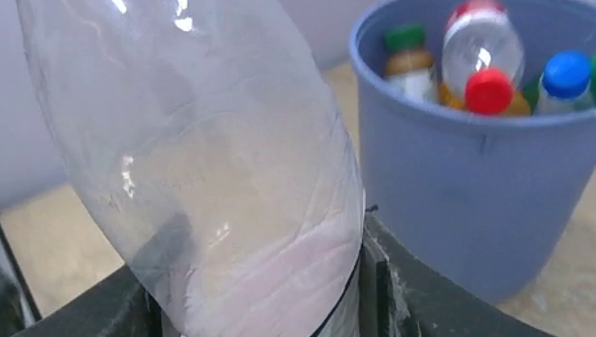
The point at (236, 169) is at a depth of 3.8 in.
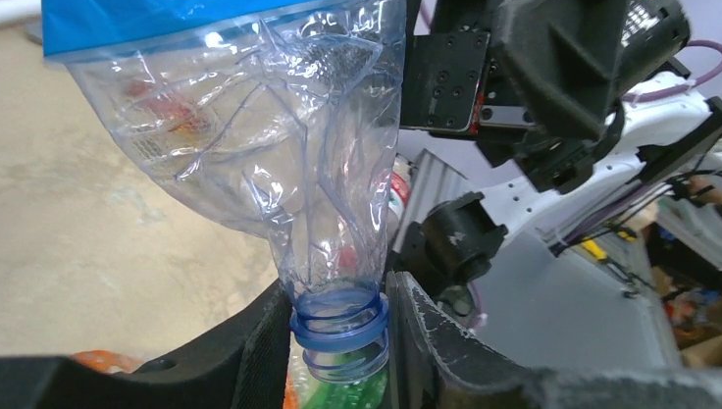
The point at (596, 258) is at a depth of 32.8 in.
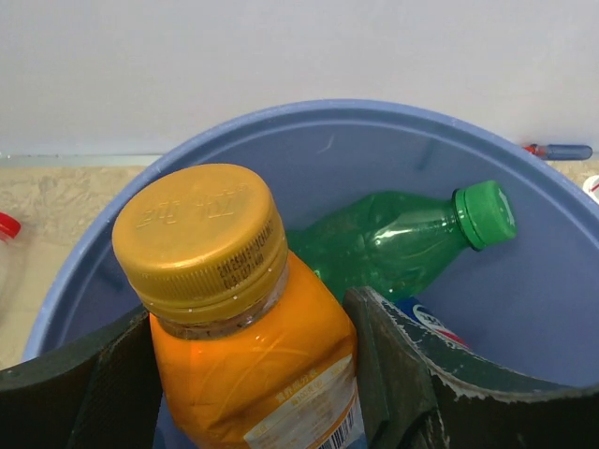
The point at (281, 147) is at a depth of 7.8 in.
